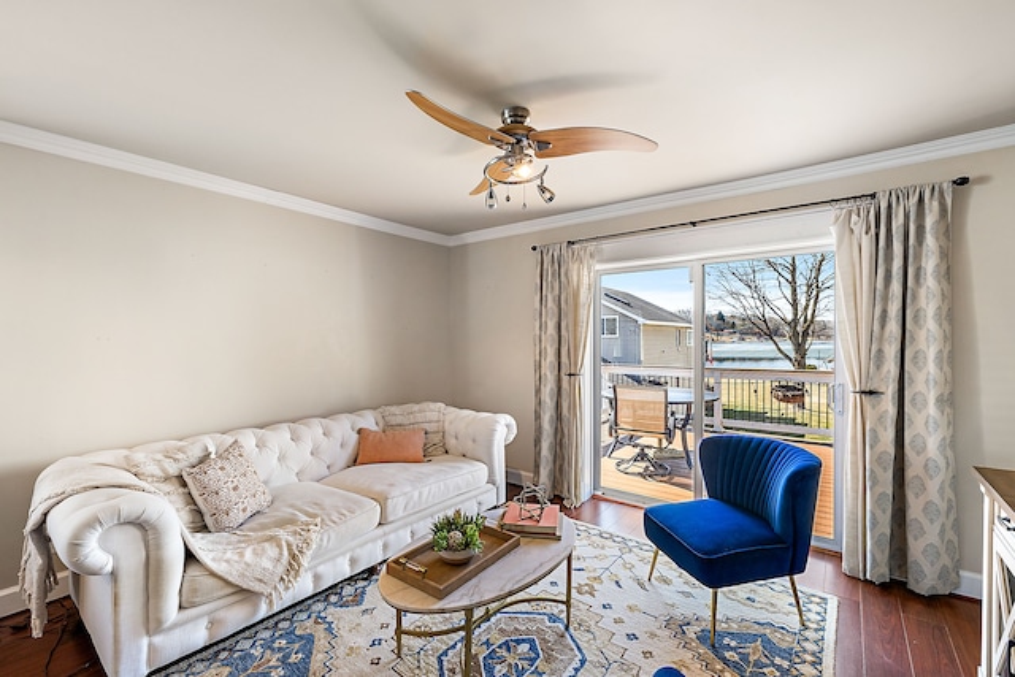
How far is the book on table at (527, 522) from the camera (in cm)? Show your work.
Endpoints: (499, 519), (562, 523)
True span ≈ 31.3 cm
Apparent span = √((562 − 499)² + (523 − 519)²) = 63 px
Focal length ≈ 460 px
Distance from the camera = focal length × true span ÷ apparent span = 460 × 31.3 ÷ 63 = 228.5 cm
